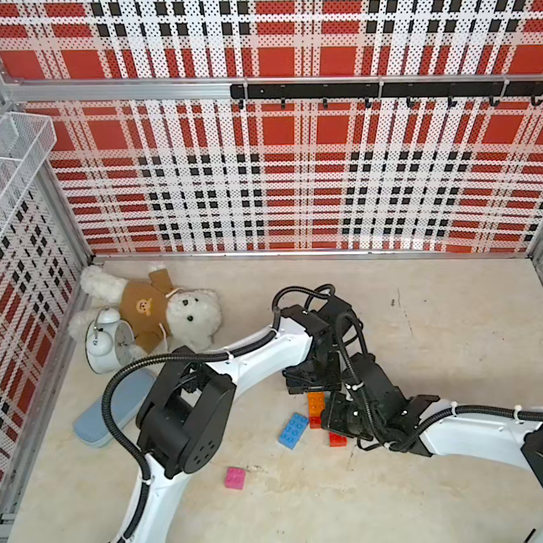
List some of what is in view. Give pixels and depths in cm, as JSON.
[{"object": "pink small lego brick", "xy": [234, 476], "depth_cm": 86.2}, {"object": "white alarm clock", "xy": [109, 345], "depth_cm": 92.8}, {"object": "white teddy bear brown shirt", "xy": [161, 316], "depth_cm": 102.9}]
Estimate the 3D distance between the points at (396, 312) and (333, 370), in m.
0.325
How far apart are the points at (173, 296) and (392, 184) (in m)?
0.573
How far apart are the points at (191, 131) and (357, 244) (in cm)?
51.5
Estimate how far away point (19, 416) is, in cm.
98.7
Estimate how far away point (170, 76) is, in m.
0.910
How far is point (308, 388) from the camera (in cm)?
86.0
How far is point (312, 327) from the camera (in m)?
0.706
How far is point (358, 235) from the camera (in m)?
1.270
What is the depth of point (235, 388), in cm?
54.6
